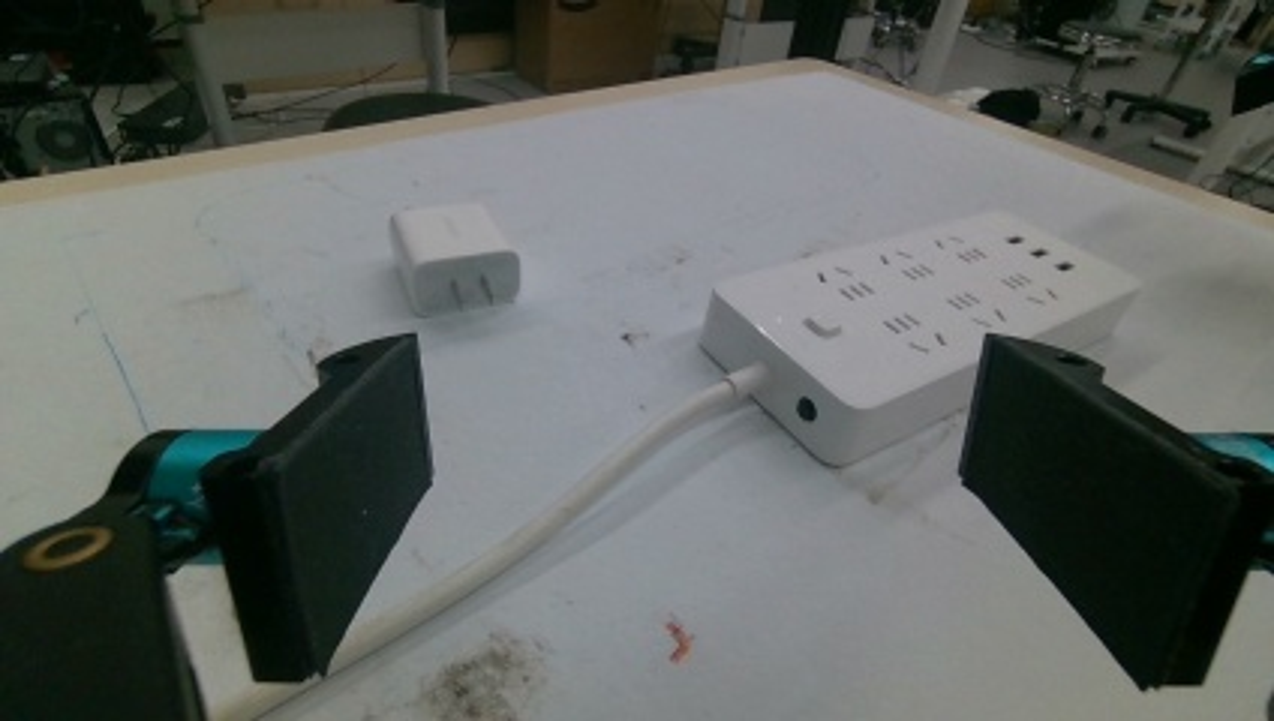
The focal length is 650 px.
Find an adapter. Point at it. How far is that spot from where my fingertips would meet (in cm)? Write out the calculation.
Where the fingertips would meet: pixel (693, 403), depth ~ 11.4 cm
Adapter: pixel (455, 262), depth ~ 27.0 cm
Forward = object depth - fingertip depth = 27.0 - 11.4 = 15.6 cm
Right of the fingertips ~ -8.5 cm
Down from the fingertips ~ -4.8 cm
Total distance = sqrt(forward**2 + right**2 + down**2) = sqrt(15.6**2 + (-8.5)**2 + (-4.8)**2) = 18.4 cm
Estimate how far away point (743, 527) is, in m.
0.213
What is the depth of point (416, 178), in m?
0.382
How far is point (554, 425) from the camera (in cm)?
23.9
